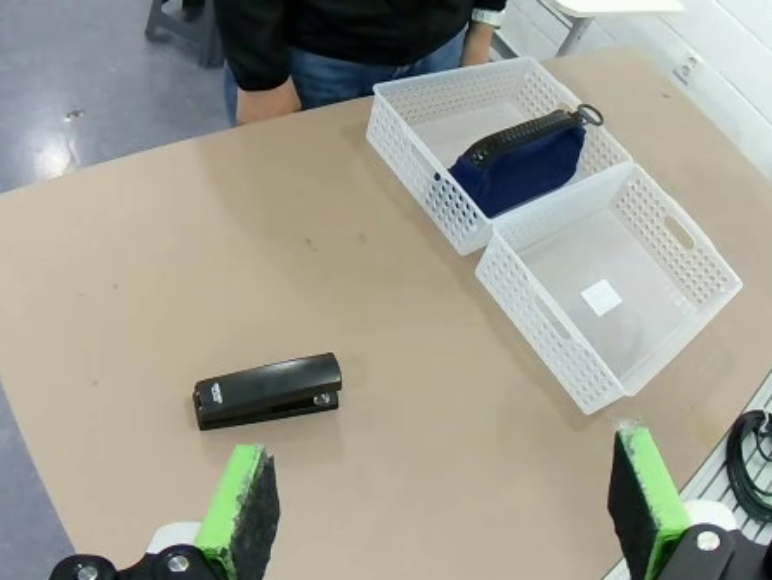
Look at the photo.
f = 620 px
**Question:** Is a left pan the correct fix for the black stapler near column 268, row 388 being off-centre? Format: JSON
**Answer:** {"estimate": "yes"}

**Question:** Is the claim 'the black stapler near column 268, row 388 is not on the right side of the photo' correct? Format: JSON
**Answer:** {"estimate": "yes"}

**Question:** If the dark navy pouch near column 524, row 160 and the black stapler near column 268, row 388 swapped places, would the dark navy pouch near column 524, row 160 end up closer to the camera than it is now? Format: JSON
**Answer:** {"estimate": "yes"}

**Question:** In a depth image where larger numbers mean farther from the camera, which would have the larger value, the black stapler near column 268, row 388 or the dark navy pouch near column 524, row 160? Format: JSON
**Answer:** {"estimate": "the dark navy pouch"}

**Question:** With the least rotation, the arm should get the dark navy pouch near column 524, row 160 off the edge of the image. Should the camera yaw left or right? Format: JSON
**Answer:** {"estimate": "left"}

